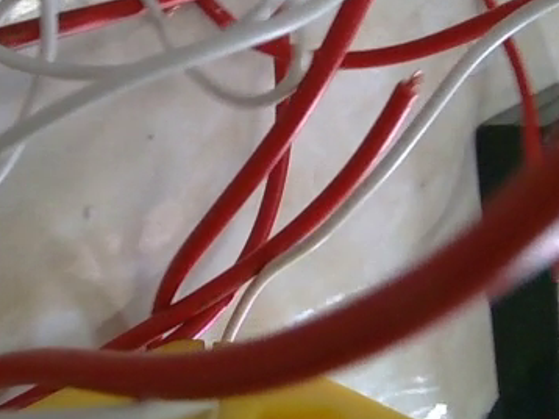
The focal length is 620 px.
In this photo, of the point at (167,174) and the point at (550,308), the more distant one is the point at (550,308).
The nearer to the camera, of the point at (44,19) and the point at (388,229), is the point at (44,19).
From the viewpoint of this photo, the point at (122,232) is 9.7 centimeters away.
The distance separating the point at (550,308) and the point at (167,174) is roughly 12.9 centimeters.
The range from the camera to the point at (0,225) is 8.2 centimeters.
